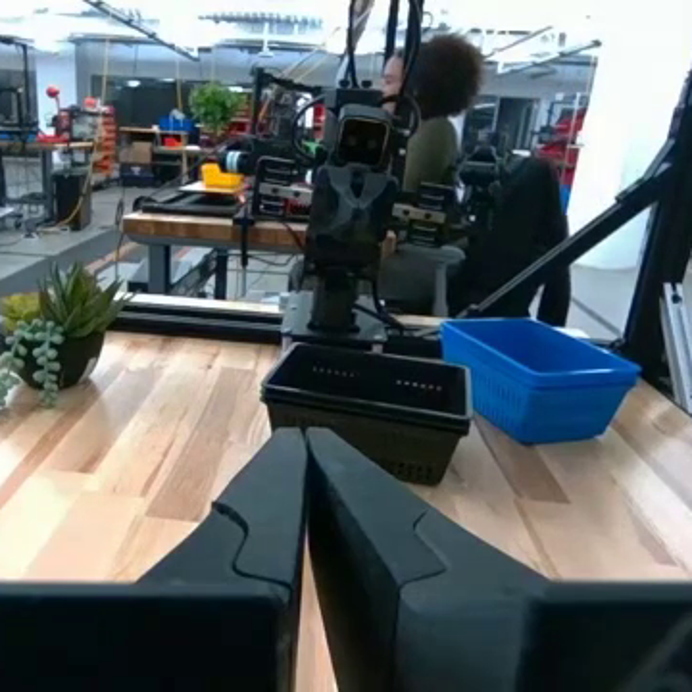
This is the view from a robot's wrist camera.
Q1. Quick check: is the blue basket @ (552, 385) narrow enough for fingers that open to 90 mm? Reply YES or NO.
A1. NO.

Q2. The blue basket @ (552, 385) needs to end up where the black basket @ (331, 377) is; how far left/right, up/down and forward/back should it go by the camera's axes?
A2. Left 177 mm, then up 4 mm, then forward 53 mm.

